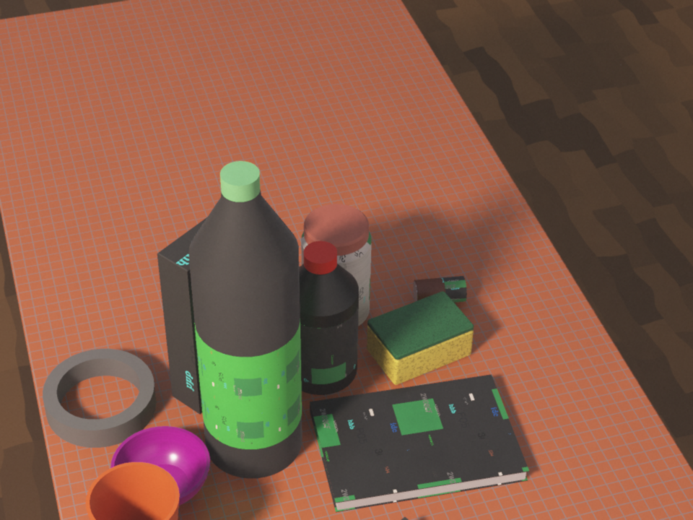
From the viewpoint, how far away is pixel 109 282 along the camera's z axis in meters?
1.441

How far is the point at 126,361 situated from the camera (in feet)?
4.351

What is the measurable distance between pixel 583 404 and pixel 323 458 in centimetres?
25.2

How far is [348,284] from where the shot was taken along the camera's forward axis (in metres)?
1.273

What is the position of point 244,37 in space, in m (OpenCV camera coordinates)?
(-0.128, -0.279, 1.775)

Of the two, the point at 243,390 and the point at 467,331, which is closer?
the point at 243,390

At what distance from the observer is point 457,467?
1.249 m

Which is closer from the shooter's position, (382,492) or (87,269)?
(382,492)

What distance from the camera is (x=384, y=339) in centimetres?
132.8

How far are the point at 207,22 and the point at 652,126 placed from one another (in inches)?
51.64

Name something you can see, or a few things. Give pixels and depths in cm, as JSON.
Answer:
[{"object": "bottle", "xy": [247, 329], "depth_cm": 113.0}, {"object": "battery", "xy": [441, 284], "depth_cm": 140.6}]

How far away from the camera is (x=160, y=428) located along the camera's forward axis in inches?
49.44

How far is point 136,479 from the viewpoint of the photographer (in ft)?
3.771

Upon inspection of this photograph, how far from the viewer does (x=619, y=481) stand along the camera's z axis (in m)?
1.257

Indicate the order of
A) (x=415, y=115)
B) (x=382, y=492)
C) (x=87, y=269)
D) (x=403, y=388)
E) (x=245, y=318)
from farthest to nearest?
(x=415, y=115) > (x=87, y=269) > (x=403, y=388) > (x=382, y=492) > (x=245, y=318)

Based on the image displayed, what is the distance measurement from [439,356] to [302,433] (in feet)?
0.503

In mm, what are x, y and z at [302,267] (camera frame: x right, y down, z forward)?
(-39, 7, 1269)

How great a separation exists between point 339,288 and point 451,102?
481 mm
